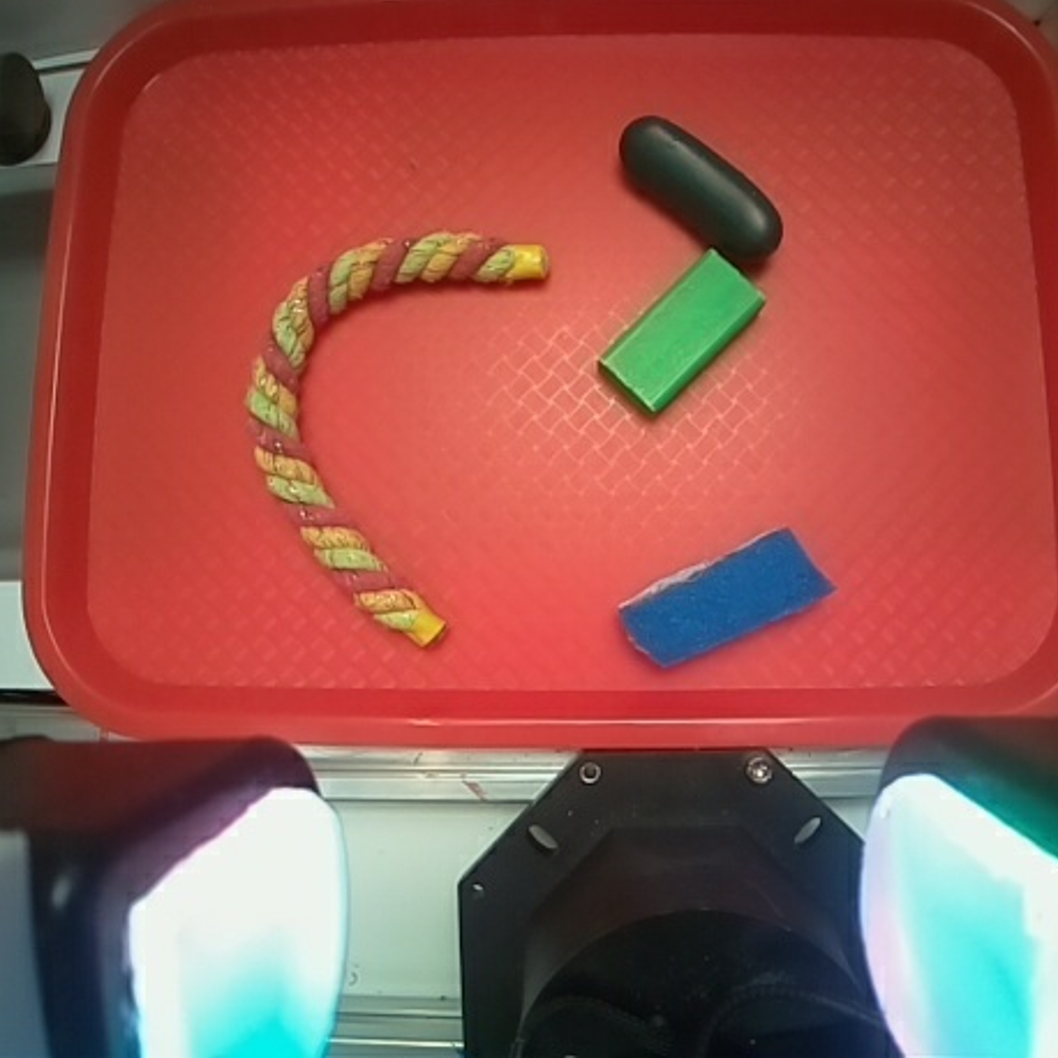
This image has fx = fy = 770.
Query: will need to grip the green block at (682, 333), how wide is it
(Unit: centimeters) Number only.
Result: 3
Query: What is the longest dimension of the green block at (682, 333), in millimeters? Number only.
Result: 62
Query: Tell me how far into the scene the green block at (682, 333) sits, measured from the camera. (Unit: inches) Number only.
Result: 11
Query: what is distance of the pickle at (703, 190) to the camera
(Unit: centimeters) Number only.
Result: 28
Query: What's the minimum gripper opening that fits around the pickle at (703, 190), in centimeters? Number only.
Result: 3
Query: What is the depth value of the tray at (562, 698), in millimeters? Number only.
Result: 275
